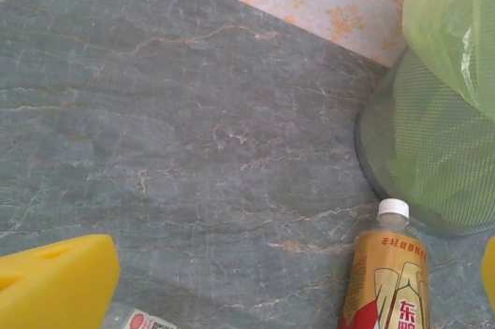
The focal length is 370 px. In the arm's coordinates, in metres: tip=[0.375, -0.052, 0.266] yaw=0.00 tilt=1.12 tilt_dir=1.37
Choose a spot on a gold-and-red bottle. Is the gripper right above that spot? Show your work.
Gold-and-red bottle: at (385, 308)
Where the gripper would land: below the image
Error right in the image ≈ 0.148 m
Error up in the image ≈ 0.022 m
Image right, in the arm's axes = (cos(yaw), sin(yaw)) = (cos(0.00), sin(0.00)) = (1.000, 0.000)
Image up, in the arm's axes = (-sin(yaw), cos(yaw)) = (0.000, 1.000)
Move = error right · image right + error up · image up = 0.148 · (1.000, 0.000) + 0.022 · (0.000, 1.000) = (0.148, 0.022) m
New position = tip + move = (0.375, -0.052) + (0.148, 0.022) = (0.523, -0.030) m
Length of the move = √(0.148² + 0.022²) = 0.150 m
Lined up (within 0.02 m)? 0.150 ≥ 0.02, so no
